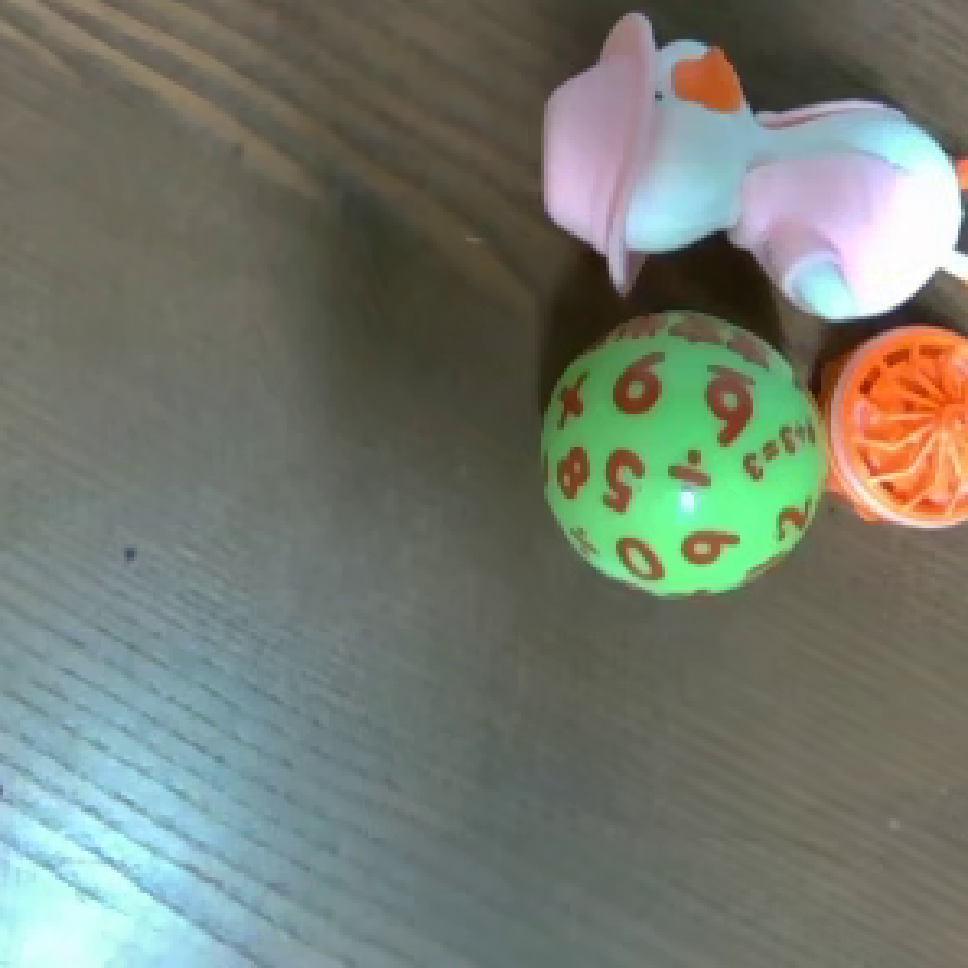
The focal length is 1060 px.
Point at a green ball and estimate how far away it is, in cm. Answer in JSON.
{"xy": [679, 444], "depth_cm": 22.0}
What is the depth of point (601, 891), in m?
0.27
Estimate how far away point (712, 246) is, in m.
0.29
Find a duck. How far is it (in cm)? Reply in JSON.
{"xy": [826, 184], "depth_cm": 25.0}
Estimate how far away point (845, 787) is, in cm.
28.4
